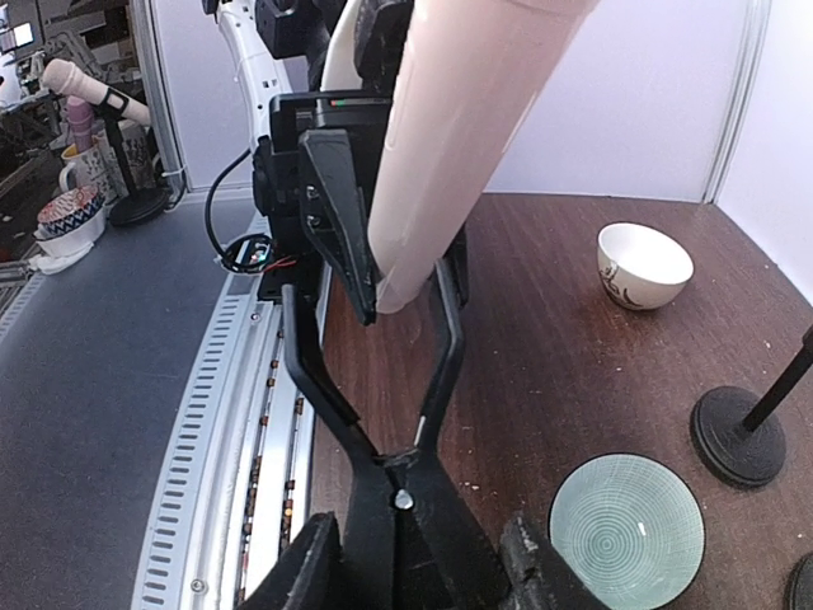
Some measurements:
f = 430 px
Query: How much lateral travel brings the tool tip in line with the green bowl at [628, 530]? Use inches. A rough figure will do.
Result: Right by 6 in.
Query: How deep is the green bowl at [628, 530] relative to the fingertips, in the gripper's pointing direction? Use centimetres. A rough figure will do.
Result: About 10 cm.
